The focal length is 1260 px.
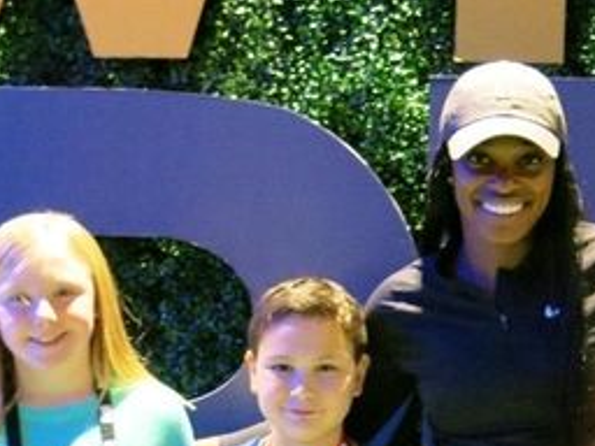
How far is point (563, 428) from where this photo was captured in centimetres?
213

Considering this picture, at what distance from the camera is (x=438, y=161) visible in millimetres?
2332

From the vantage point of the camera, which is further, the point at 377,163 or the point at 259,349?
the point at 377,163

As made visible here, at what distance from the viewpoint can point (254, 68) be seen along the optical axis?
2.94 m

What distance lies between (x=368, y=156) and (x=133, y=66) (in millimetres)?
591

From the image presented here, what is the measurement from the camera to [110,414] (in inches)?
89.4

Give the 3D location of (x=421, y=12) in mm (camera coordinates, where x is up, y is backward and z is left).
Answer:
(476, -2878, -285)

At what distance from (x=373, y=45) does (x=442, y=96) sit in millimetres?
230

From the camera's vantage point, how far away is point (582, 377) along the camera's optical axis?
2.12 metres

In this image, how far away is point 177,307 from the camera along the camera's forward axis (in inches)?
119

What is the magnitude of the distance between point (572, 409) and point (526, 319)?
0.58ft

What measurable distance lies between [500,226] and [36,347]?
0.84 meters

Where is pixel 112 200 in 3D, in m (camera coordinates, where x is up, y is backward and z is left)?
(0.05, -2.95, 0.41)

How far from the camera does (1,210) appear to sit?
299 cm

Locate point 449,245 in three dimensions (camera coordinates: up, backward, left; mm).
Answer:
(-41, -2318, -282)

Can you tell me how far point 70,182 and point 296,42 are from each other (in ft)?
1.98

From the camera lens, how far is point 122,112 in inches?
116

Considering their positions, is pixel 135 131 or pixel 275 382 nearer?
pixel 275 382

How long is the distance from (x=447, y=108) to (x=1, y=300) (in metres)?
0.86

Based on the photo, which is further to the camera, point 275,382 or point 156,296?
point 156,296

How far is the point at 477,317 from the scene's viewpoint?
219 cm
